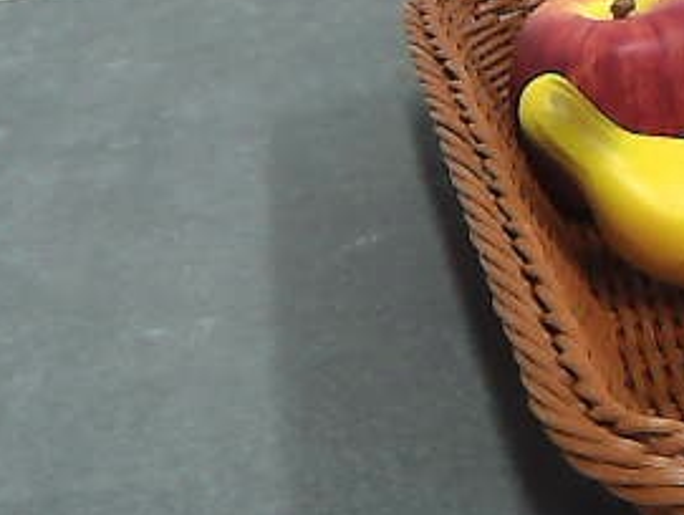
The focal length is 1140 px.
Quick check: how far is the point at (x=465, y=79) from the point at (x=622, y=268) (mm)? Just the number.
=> 73
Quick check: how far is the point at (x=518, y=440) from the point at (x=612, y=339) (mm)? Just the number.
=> 41
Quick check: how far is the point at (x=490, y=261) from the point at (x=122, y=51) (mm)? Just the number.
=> 394
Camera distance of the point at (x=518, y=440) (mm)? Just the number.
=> 308
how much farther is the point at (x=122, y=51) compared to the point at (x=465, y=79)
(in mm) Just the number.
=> 268
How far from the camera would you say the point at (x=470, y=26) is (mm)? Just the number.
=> 429
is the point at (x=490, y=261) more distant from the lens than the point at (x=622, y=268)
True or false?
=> False
